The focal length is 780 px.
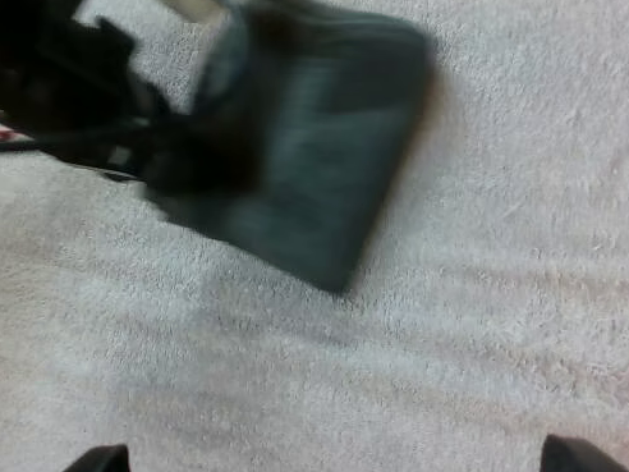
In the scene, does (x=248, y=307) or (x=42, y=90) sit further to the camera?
(x=248, y=307)

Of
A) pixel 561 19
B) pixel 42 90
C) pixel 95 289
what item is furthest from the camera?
pixel 95 289

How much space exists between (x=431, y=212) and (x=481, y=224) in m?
0.029

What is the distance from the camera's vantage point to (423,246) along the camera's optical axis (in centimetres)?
42.3

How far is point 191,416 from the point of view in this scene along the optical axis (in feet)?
1.532

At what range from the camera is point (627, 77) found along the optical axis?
39.5 centimetres

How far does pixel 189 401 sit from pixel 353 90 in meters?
0.209

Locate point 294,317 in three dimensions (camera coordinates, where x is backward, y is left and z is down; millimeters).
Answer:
(-451, 12, 48)

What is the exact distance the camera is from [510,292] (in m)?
0.393

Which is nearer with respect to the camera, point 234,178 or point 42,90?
point 42,90

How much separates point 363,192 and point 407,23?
0.109 metres

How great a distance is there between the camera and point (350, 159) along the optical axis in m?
0.437

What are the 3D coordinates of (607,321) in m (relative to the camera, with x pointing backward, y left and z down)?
(-0.367, -0.136, 0.040)

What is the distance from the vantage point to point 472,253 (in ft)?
1.340

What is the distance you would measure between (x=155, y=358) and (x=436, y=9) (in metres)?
0.273

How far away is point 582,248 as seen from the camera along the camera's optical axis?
0.382 meters

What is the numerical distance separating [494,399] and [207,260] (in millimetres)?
203

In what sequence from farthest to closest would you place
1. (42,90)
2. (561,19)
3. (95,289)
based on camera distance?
(95,289)
(561,19)
(42,90)

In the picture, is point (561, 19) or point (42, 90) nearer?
point (42, 90)

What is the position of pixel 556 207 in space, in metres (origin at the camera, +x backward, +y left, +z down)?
(-0.394, -0.120, -0.014)

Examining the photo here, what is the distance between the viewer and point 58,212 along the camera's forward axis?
1.894 ft

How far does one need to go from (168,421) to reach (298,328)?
0.344 ft

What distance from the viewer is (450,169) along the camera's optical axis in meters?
0.428
